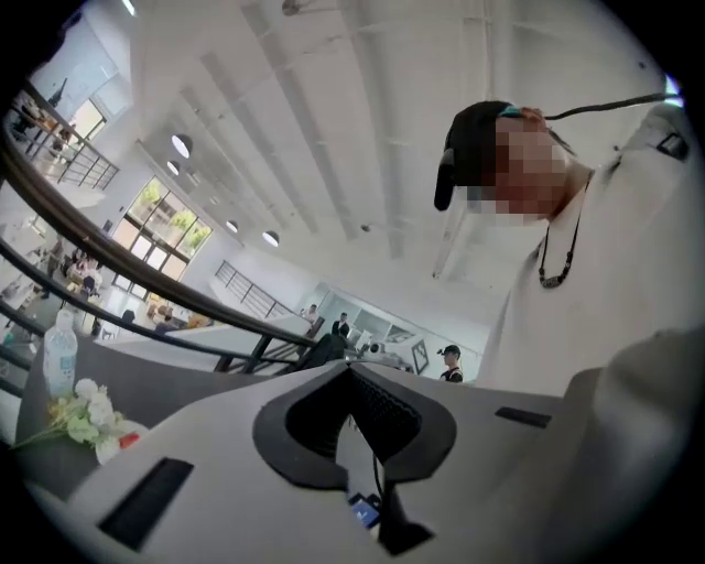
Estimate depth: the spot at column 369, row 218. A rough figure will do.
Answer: It's 3.6 m away.
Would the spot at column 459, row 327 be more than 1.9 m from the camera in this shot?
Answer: yes
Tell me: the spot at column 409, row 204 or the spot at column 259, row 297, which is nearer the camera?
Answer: Pretty sure it's the spot at column 409, row 204.
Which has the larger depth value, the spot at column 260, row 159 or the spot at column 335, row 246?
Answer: That would be the spot at column 335, row 246.
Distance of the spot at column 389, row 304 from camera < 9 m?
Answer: yes
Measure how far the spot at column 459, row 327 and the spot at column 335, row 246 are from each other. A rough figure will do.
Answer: Around 4.0 m, point to point.
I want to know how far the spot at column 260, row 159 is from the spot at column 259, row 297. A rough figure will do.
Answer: About 4.0 m.
